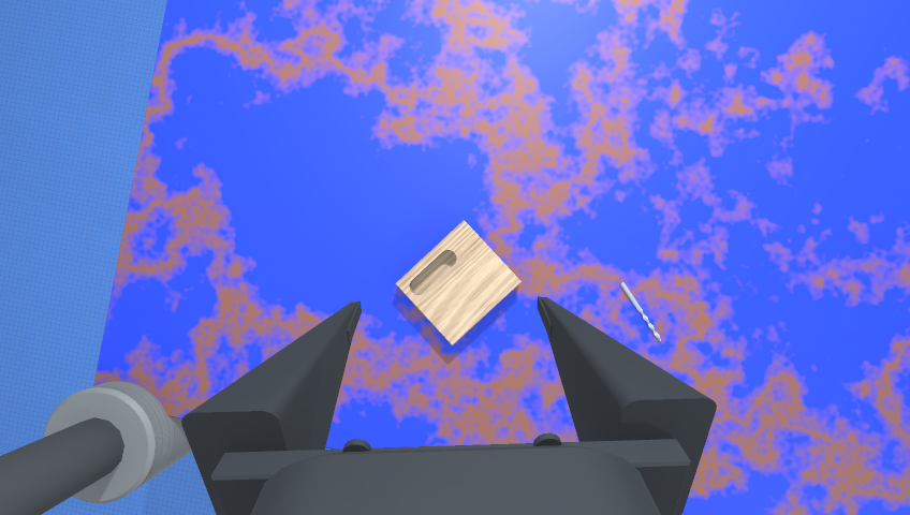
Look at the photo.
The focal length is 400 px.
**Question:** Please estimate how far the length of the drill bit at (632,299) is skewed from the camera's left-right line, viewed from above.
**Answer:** About 57 degrees

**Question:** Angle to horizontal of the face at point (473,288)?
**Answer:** About 0 degrees

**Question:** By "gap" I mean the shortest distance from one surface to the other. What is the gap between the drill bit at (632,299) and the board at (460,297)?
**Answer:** About 80 mm

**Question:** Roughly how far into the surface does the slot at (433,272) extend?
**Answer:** About 10 mm

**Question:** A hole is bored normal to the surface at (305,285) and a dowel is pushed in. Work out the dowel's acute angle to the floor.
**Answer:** About 90 degrees

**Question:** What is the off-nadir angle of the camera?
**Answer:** About 2 degrees

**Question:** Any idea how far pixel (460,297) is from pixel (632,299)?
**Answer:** About 136 mm

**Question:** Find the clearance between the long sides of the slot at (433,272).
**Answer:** About 13 mm

